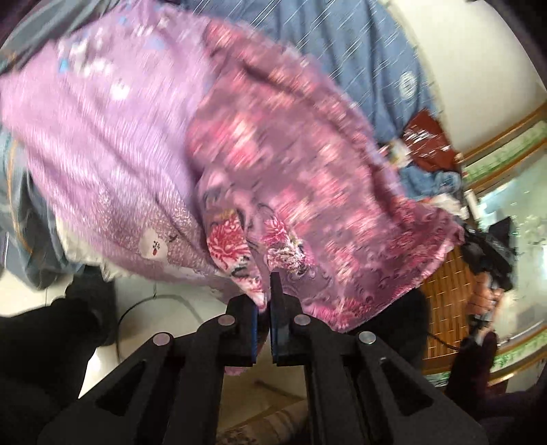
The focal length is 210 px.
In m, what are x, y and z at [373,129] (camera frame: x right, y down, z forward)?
(0.423, -0.360, 0.667)

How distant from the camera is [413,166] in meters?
0.695

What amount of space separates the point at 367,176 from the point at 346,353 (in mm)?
392

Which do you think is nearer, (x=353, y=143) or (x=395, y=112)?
(x=353, y=143)

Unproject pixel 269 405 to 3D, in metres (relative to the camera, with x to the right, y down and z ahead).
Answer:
(0.021, 0.571, 0.482)

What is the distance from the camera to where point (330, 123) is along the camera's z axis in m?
0.343

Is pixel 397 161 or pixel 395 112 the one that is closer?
pixel 395 112

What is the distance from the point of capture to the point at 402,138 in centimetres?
71.4

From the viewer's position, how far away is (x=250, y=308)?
88mm

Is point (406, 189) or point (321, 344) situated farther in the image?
point (406, 189)

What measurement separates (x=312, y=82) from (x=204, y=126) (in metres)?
0.281

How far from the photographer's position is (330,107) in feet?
1.154

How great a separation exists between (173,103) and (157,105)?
0.015m

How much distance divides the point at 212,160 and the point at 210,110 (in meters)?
0.055

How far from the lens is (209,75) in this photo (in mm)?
182

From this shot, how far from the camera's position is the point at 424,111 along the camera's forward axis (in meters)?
0.609

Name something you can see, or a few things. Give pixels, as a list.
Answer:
- floral garment [307, 178]

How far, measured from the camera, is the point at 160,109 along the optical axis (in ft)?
0.485
